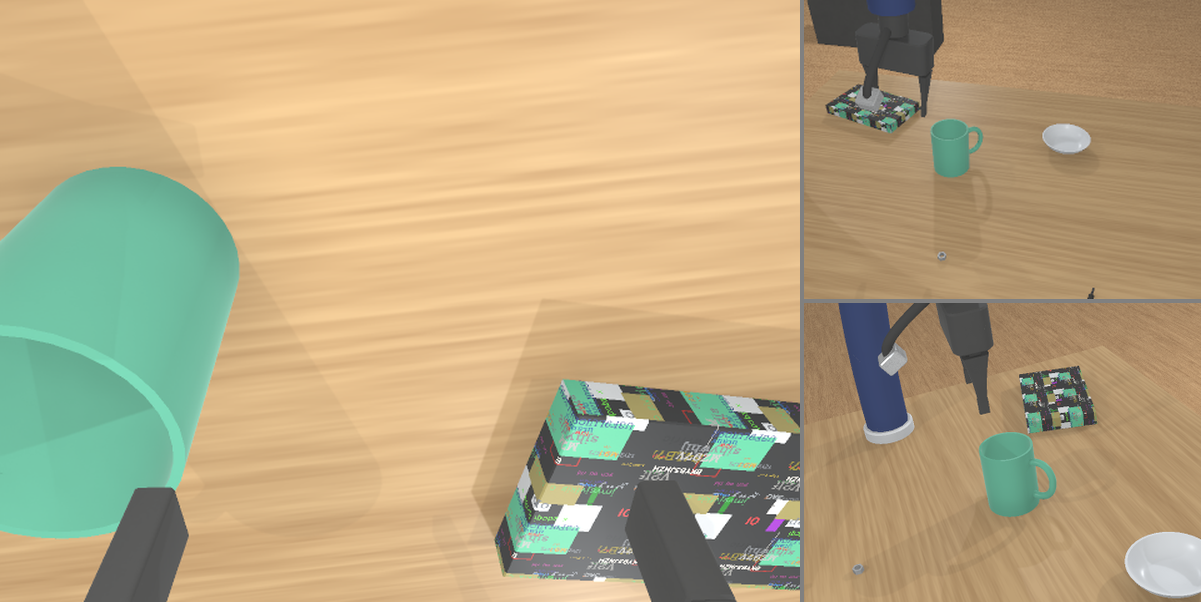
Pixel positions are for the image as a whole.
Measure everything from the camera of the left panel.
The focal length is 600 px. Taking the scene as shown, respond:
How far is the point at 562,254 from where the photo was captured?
0.242 meters

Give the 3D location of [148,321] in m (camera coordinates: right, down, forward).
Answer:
(-0.065, 0.005, 0.156)

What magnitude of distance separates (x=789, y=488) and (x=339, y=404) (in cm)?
22.4

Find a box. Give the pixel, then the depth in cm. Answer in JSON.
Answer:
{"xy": [656, 441], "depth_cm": 27.1}

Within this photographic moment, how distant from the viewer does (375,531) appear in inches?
12.99

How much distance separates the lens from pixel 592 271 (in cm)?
24.8

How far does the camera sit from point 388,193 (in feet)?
0.731

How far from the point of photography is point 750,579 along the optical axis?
339 mm

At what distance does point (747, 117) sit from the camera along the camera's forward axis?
216mm

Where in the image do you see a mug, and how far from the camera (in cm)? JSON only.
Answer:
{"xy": [121, 308], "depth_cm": 15.2}

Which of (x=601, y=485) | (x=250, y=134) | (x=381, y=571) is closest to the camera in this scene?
(x=250, y=134)

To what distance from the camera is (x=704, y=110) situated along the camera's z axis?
0.701 ft

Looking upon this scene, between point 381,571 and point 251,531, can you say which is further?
point 381,571

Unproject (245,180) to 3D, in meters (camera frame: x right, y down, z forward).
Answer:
(-0.055, -0.043, 0.216)

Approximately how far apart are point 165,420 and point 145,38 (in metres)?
0.120

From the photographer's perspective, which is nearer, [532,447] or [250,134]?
[250,134]

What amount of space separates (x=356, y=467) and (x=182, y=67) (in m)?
0.196

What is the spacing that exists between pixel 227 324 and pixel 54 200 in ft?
0.266

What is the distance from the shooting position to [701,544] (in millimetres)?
101
